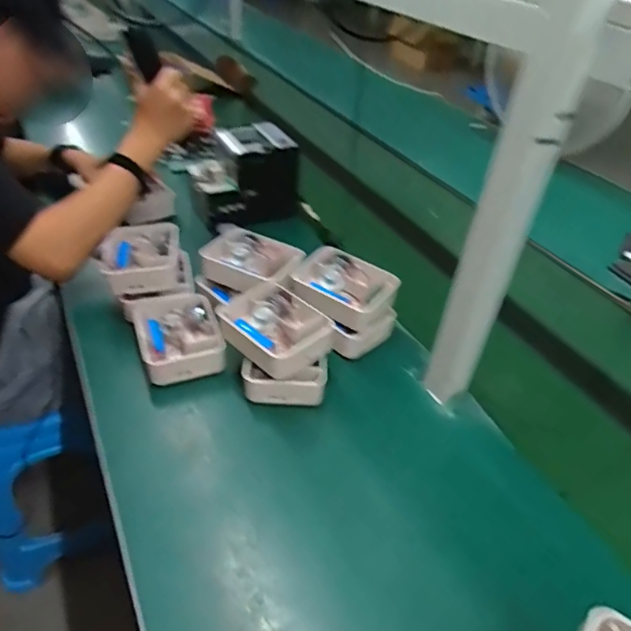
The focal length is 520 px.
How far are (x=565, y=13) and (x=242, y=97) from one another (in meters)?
1.560

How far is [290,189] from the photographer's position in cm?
100.4

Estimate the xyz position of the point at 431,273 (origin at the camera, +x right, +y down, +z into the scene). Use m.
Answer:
(0.234, -0.085, 1.042)

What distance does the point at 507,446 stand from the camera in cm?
62.7

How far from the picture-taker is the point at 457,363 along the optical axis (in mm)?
623

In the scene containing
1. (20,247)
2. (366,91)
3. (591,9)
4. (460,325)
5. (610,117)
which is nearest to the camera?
(591,9)

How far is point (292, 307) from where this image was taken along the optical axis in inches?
27.10

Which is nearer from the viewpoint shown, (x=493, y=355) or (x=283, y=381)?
(x=283, y=381)

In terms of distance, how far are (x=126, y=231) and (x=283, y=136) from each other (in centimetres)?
36.1

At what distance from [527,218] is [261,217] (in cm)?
59.7

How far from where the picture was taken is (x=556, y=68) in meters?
0.434

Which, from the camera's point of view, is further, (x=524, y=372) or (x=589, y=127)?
(x=589, y=127)

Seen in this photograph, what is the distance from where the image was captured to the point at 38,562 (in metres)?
1.107

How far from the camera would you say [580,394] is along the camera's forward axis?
0.760 m

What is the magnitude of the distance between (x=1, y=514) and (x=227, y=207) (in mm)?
759

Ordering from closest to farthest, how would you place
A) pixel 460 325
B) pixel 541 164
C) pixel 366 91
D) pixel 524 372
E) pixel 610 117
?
pixel 541 164
pixel 460 325
pixel 524 372
pixel 366 91
pixel 610 117

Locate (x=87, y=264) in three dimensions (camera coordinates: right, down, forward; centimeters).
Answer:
(-33.5, -7.5, 75.9)

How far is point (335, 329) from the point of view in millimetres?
653

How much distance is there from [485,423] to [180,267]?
1.588 ft

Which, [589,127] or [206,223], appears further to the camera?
[589,127]

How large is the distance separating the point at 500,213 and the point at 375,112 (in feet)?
1.860

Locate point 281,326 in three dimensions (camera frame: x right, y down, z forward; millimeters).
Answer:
(-44, 15, 657)

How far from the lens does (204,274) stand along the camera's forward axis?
767 mm
